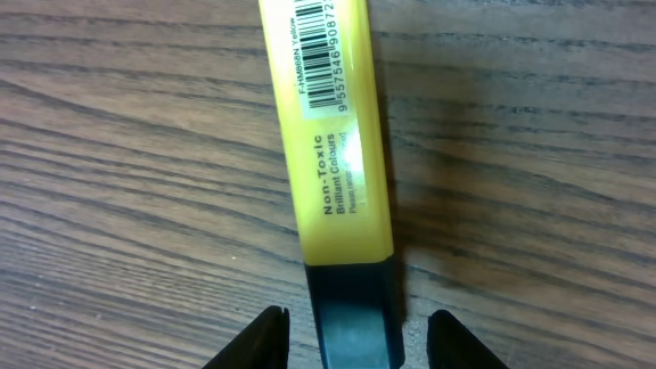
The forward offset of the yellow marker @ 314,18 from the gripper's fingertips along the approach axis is 2.2 centimetres.
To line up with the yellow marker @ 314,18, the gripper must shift left.
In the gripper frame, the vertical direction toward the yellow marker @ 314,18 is up.
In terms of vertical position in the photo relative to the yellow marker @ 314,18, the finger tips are further down.
